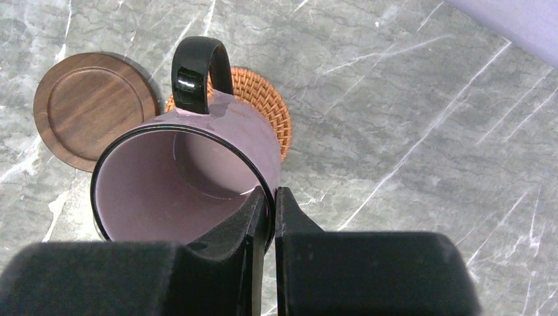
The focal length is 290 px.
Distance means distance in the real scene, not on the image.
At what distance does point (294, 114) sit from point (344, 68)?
55mm

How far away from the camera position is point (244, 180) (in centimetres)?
18.7

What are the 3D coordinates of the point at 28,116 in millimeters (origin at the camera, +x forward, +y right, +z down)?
(216, -196, -31)

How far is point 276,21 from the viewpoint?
22.2 cm

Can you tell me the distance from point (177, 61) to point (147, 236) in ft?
0.305

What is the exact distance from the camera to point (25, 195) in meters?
0.224

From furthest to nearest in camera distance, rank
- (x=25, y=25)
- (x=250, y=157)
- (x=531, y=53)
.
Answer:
(x=531, y=53) → (x=25, y=25) → (x=250, y=157)

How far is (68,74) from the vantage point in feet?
0.687

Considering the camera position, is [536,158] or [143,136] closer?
[143,136]

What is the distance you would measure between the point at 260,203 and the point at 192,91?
0.178ft

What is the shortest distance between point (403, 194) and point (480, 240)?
90mm

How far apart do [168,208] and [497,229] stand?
0.930ft

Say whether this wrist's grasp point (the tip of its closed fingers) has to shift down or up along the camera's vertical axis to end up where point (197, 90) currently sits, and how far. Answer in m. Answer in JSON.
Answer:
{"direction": "up", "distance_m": 0.046}

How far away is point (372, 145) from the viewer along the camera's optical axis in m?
0.241

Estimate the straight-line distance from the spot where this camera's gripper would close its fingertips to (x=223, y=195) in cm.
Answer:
5.4

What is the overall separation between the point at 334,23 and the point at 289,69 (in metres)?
0.051

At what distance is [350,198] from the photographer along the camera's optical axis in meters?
0.246

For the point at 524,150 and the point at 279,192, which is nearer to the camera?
the point at 279,192

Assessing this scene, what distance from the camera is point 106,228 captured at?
5.41 inches

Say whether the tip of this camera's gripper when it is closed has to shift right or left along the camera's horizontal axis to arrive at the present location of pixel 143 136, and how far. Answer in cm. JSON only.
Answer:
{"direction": "left", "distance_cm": 6.5}

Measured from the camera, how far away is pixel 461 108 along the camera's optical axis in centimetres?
24.3

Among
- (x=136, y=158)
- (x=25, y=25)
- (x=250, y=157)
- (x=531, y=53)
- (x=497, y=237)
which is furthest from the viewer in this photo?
(x=497, y=237)

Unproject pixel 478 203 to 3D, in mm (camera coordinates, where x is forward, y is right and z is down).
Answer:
(256, 175, 42)

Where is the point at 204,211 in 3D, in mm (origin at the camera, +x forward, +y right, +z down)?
(179, -50, 34)

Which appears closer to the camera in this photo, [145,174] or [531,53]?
[145,174]

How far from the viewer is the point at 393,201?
249 millimetres

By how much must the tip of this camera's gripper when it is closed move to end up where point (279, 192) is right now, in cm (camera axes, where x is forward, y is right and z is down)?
(-1.8, 0.3, -0.2)
